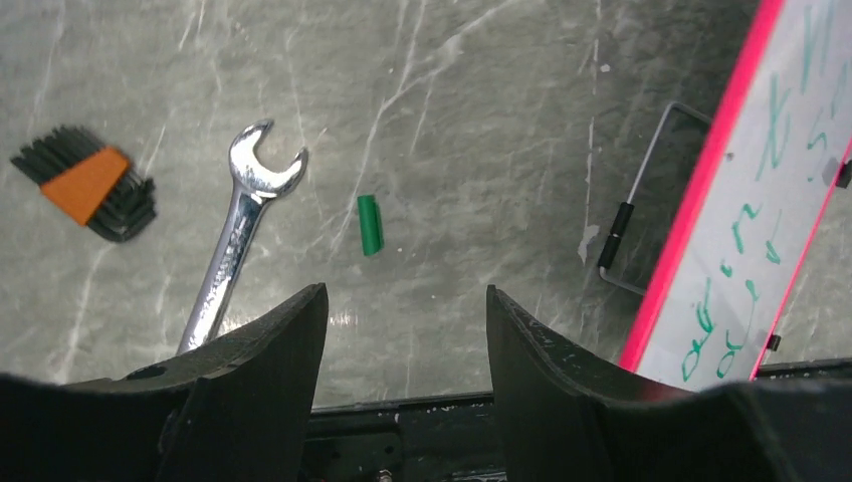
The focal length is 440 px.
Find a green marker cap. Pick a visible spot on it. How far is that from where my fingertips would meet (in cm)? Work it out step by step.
Where the fingertips would meet: pixel (407, 294), depth ≈ 14.9 cm
Green marker cap: pixel (368, 208), depth ≈ 30.3 cm
Forward = object depth - fingertip depth = 30.3 - 14.9 = 15.4 cm
Right of the fingertips ≈ -3.3 cm
Down from the fingertips ≈ -4.2 cm
Distance = sqrt(forward^2 + right^2 + down^2) = sqrt(15.4^2 + (-3.3)^2 + (-4.2)^2) = 16.3 cm
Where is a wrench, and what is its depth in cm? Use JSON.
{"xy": [261, 185], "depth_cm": 28.9}
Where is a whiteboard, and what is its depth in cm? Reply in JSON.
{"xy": [776, 148], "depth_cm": 19.5}
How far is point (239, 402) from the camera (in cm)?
7.7
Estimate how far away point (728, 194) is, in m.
0.168
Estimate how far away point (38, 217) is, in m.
0.271
